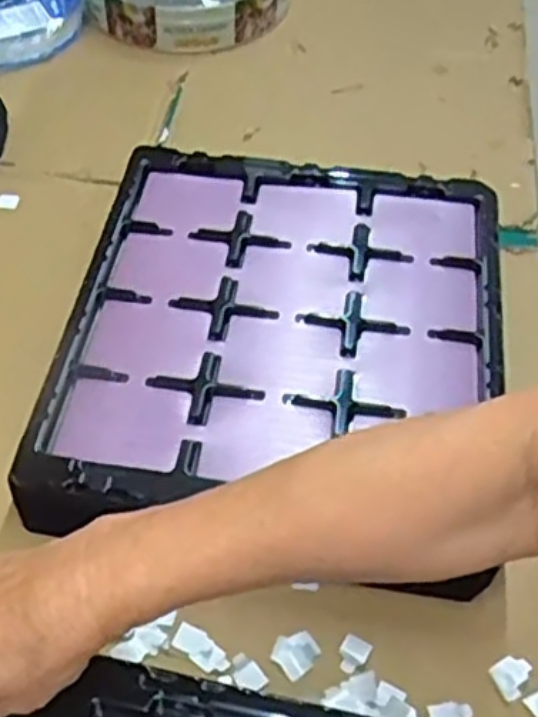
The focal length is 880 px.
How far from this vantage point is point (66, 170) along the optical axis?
86.0 cm

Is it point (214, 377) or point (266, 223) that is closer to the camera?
point (214, 377)

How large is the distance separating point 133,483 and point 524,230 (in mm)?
473

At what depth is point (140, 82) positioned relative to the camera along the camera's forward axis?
933 millimetres

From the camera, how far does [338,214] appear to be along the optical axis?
764 mm

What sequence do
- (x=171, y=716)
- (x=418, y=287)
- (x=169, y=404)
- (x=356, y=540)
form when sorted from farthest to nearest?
(x=418, y=287) > (x=169, y=404) > (x=171, y=716) > (x=356, y=540)

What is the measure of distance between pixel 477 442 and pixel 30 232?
564mm

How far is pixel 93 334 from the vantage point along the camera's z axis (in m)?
0.671

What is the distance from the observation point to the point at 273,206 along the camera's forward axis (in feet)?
2.511

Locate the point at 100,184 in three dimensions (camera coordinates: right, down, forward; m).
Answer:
(-0.166, -0.171, 0.860)

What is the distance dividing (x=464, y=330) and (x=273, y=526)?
355 mm

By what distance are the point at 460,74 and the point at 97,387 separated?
56.8 centimetres

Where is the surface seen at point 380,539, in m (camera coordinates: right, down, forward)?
(0.048, 0.078, 0.385)

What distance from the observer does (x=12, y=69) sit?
0.931 metres

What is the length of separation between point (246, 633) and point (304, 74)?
1.983ft

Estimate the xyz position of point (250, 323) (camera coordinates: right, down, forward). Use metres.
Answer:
(-0.015, -0.028, 0.695)

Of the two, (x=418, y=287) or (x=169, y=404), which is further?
(x=418, y=287)

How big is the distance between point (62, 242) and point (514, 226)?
1.411 ft

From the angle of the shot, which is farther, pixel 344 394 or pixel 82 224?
pixel 82 224

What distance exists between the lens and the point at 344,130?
3.054 ft

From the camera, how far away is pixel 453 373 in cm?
68.7

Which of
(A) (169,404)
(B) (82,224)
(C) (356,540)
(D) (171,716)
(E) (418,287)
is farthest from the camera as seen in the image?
(B) (82,224)

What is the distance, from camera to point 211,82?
0.935 m
